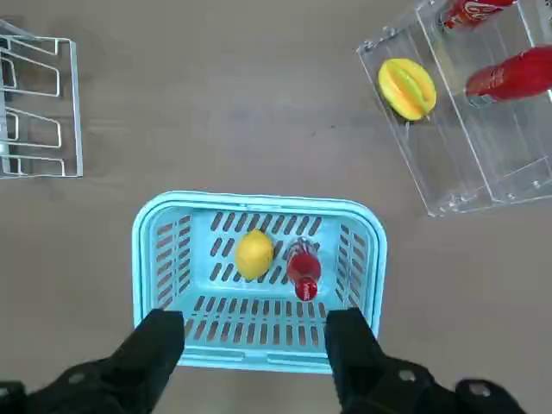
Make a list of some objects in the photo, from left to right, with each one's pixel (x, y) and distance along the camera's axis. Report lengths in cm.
- white wire rack: [40, 127]; 57.9 cm
- light blue plastic basket: [184, 243]; 55.3 cm
- yellow lemon: [254, 252]; 54.7 cm
- red soda bottle: [304, 267]; 46.2 cm
- yellow lemon: [410, 90]; 49.6 cm
- clear plastic tray: [461, 157]; 57.1 cm
- red soda bottle: [527, 73]; 36.3 cm

